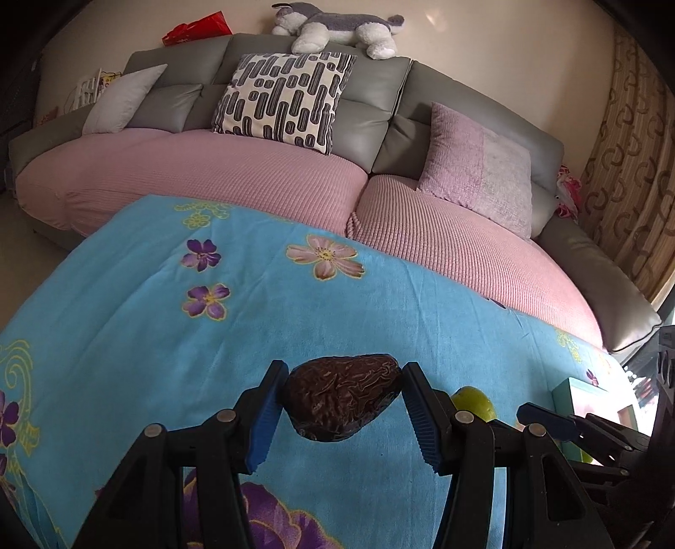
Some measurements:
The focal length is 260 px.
distance from camera to the spot at (x=157, y=356) - 14.9 centimetres.
the wrinkled brown fruit located at (x=343, y=396) distance to camera - 9.8 centimetres.
the spot at (x=530, y=181) z-depth - 64.5 centimetres.
